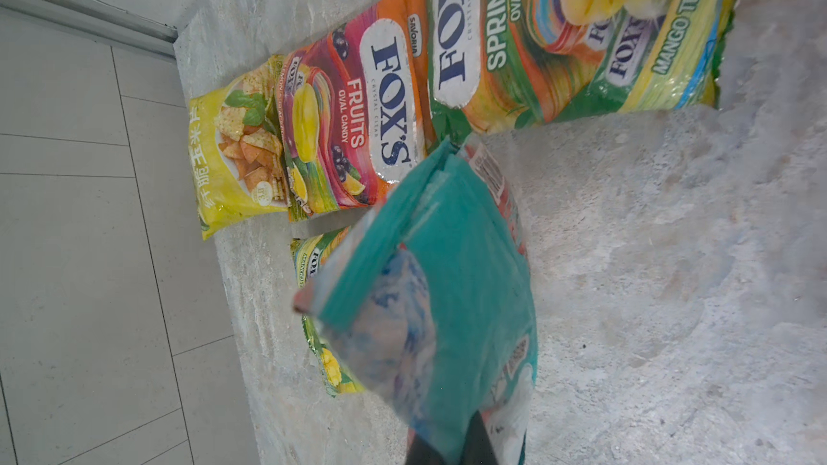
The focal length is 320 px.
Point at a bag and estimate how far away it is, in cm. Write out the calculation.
Location: (586, 18)
Opposite edges: (431, 34), (724, 34)
Size in pixels = 724 - 431 = 293 px
Physical size ≈ 13.2 cm
Distance from the camera = focal length · physical size / size in pixels = 320 · 13.2 / 293 = 14.4 cm
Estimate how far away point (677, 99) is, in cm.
13.1
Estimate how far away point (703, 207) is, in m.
0.154
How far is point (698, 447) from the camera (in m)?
0.166
